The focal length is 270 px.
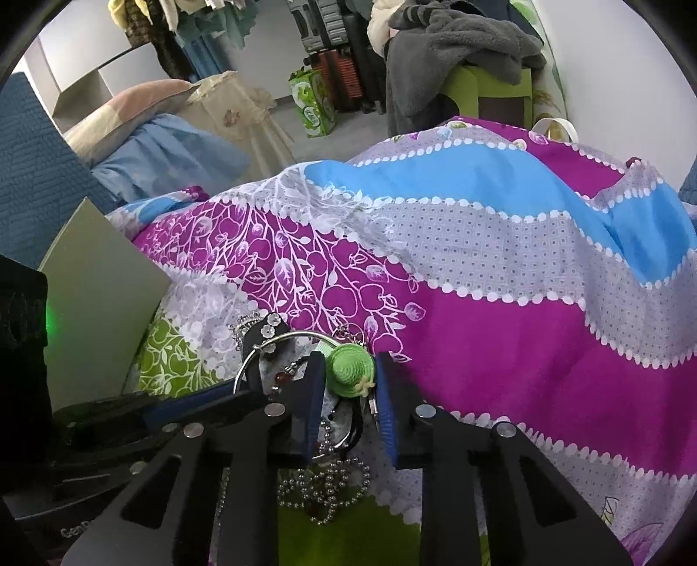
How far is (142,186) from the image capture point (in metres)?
0.362

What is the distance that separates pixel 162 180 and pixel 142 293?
1.246 feet

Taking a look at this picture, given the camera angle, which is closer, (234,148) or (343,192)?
(343,192)

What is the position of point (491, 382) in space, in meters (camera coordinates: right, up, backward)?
(0.062, -0.039, -0.098)

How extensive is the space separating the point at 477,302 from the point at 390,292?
1.82 inches

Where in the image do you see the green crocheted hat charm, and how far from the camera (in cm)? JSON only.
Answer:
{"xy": [351, 370], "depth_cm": 11.4}

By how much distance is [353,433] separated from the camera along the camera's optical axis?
0.109m

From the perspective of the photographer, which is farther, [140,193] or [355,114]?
[355,114]

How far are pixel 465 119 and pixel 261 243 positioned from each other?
197 mm

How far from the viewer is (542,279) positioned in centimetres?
11.1

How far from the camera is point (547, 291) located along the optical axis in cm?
10.6

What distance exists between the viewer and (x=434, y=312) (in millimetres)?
132

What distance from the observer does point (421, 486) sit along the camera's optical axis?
0.083 m

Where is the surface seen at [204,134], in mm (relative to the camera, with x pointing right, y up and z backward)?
(-308, 339, -449)

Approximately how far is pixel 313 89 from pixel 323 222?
1275 millimetres

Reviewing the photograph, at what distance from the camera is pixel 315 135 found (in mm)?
1231

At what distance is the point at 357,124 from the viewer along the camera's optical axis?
4.023ft

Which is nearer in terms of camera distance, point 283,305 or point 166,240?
point 283,305
